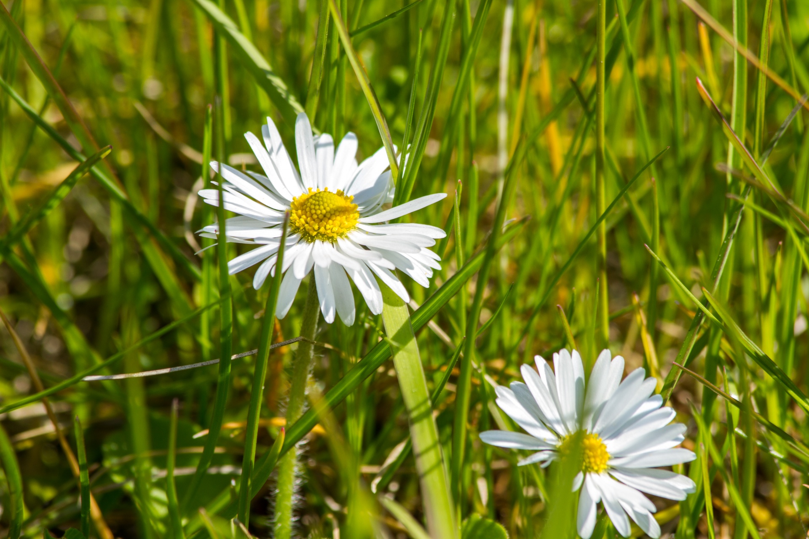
1. Grasp planning: width of the daisy flower at (323, 220), in centimeters? No need to be exact. Say it as you would aloud.
three centimetres
2. Tell me how far it is between the white petal at (654, 459) and the yellow disc floret at (323, 215). In centimeters, please. No need to be exact. Say it as you would aloud.
four centimetres
